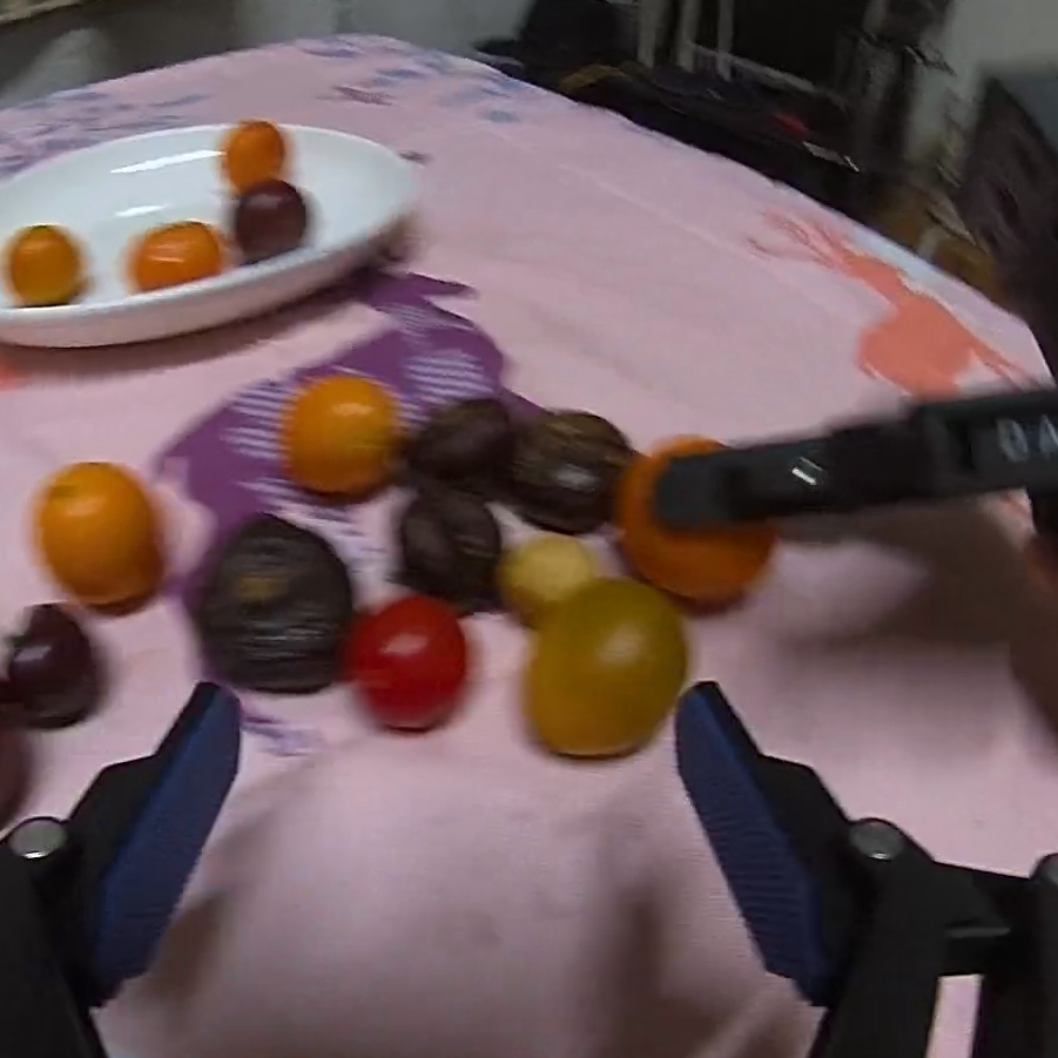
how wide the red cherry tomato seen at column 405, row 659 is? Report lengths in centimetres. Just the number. 2.7
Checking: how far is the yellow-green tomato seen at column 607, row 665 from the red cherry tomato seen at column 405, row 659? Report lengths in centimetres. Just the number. 4.3
